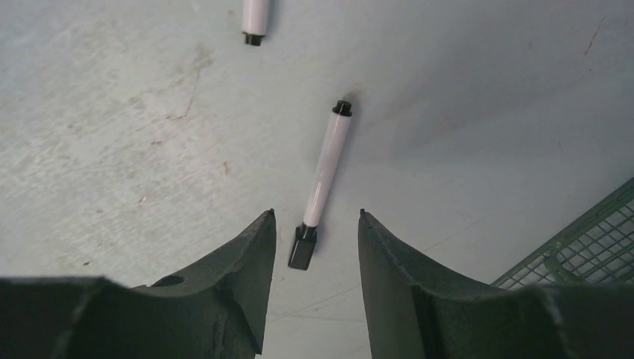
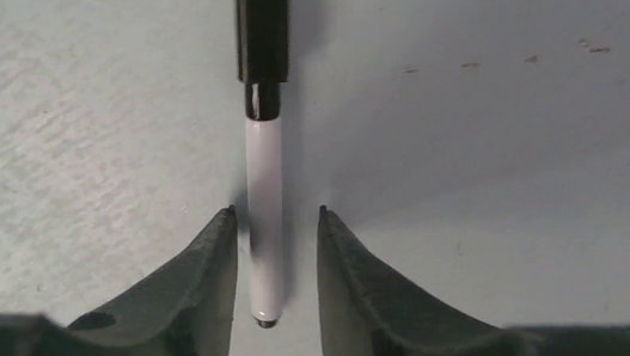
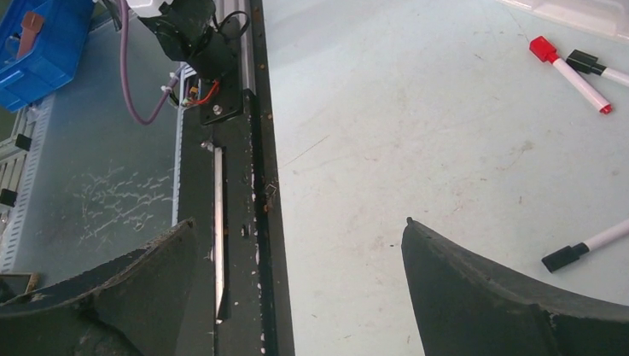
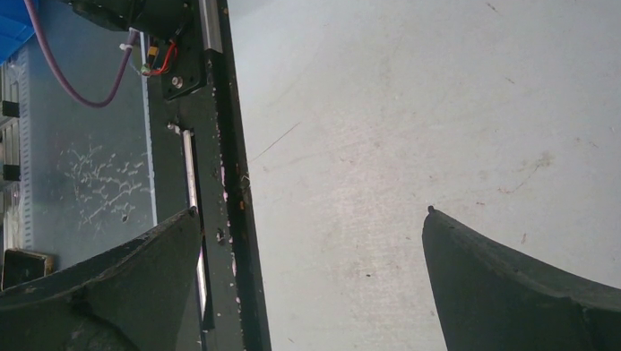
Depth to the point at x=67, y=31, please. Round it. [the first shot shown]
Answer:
Around 5 inches.
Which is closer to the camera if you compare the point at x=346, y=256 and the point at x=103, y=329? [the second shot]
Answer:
I'd say the point at x=103, y=329.
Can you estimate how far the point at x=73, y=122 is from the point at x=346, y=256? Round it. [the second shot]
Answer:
It's about 3 inches.
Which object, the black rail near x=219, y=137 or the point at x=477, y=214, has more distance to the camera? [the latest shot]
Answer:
The black rail near x=219, y=137, I'd say.
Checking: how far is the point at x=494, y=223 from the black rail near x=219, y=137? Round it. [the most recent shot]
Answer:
They're about 12 inches apart.
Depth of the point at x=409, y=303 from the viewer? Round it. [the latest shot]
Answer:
Its depth is about 12 inches.
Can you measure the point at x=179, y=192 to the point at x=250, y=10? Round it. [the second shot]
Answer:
approx 2 inches
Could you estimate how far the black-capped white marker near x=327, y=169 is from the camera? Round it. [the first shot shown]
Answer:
Its depth is about 7 inches.
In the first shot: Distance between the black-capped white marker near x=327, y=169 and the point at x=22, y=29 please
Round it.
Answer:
Estimated: 6 inches.
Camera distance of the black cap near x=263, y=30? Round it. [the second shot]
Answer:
Maybe 5 inches.
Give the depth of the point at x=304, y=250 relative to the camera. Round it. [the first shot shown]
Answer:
7 inches.
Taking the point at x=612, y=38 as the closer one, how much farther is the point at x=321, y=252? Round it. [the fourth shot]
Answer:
My estimate is 4 inches.
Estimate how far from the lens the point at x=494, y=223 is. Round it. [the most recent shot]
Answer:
I'd estimate 11 inches.
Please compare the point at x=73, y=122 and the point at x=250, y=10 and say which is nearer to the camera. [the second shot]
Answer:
The point at x=250, y=10 sits closer.
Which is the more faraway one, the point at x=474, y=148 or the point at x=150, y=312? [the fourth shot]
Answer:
The point at x=474, y=148, I'd say.
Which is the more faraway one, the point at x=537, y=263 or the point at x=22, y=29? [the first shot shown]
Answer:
The point at x=537, y=263, I'd say.
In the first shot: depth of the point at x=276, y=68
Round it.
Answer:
About 6 inches from the camera.
